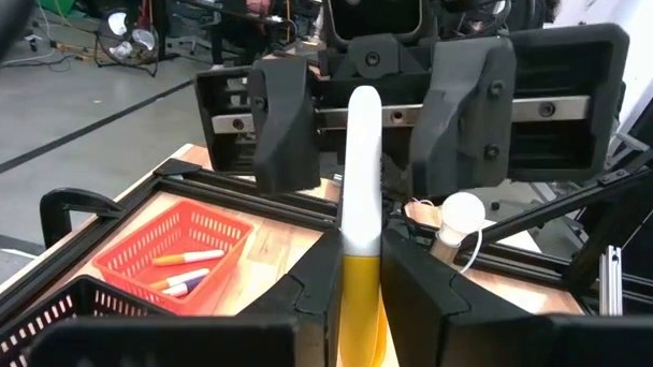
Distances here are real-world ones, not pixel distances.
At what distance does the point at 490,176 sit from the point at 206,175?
566mm

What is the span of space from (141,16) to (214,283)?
162.76 inches

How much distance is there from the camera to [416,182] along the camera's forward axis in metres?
0.110

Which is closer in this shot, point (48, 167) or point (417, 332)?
point (417, 332)

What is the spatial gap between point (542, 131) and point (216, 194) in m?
0.524

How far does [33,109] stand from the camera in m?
2.545

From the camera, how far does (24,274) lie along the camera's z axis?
388mm

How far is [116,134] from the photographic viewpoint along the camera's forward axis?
8.182ft

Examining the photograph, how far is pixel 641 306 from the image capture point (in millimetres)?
579

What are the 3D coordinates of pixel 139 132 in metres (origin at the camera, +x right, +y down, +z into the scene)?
(-1.389, -0.378, 2.587)

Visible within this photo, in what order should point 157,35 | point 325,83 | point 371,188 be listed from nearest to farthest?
point 371,188, point 325,83, point 157,35

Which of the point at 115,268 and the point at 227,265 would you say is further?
the point at 227,265

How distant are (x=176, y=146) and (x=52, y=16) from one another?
3.295 metres

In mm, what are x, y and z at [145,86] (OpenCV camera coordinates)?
(-1798, -966, 3469)

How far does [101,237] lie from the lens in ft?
1.482

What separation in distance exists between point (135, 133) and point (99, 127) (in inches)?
10.05

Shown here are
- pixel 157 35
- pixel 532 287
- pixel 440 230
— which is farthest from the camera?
pixel 157 35

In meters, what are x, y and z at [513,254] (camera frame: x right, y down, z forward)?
(0.338, 0.129, 0.618)

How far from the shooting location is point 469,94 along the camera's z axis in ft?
0.396

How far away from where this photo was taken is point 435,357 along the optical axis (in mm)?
63

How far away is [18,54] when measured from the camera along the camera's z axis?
3329mm

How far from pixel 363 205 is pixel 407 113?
0.196 ft

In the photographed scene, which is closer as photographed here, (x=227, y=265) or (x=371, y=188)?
(x=371, y=188)
